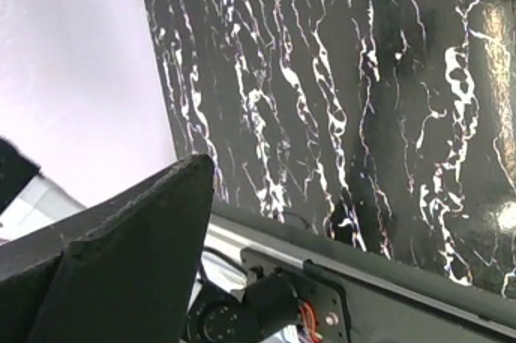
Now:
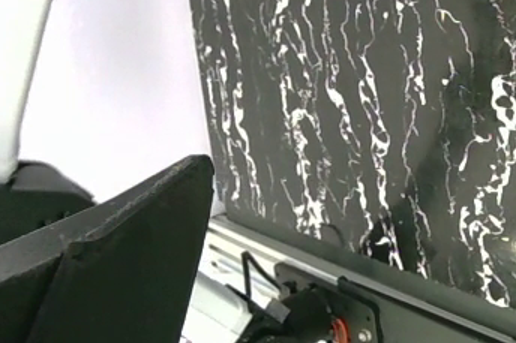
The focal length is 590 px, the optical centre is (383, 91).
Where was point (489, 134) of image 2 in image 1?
[445, 108]
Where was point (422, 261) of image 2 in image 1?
[384, 241]
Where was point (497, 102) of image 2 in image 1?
[451, 75]
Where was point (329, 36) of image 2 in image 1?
[280, 13]
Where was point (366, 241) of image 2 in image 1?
[329, 223]
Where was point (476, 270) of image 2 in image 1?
[438, 249]
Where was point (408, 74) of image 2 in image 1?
[361, 49]
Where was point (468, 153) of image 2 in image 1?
[425, 129]
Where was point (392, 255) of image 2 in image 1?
[355, 236]
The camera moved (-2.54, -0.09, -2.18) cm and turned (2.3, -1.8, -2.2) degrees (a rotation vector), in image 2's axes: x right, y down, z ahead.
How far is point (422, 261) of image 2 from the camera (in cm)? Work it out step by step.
Match in image 1: (384, 241)
Lens distortion: small
With the camera's turn undone = (384, 241) rotated by (-2.3, 1.8, 2.2) degrees = (396, 267)
Disparity in x = 396 - 422 = -26 px
Pixels from centre = 396 - 383 = 13 px
Depth = (focal length × move right - pixels from centre × move ahead) / disparity = (590 × (-2.54) - 13 × (-2.18)) / (-26) = (-1498.6 - (-28.34)) / (-26) = -1470.26 / (-26) = 56.5 cm
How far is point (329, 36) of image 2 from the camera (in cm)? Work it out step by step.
Match in image 1: (280, 13)
Lens distortion: small
With the camera's turn undone = (280, 13) rotated by (-2.3, 1.8, 2.2) degrees = (302, 34)
Disparity in x = 302 - 329 = -27 px
Pixels from centre = 302 - 383 = -81 px
Depth = (focal length × move right - pixels from centre × move ahead) / disparity = (590 × (-2.54) - (-81) × (-2.18)) / (-27) = (-1498.6 - 176.58) / (-27) = -1675.18 / (-27) = 62.0 cm
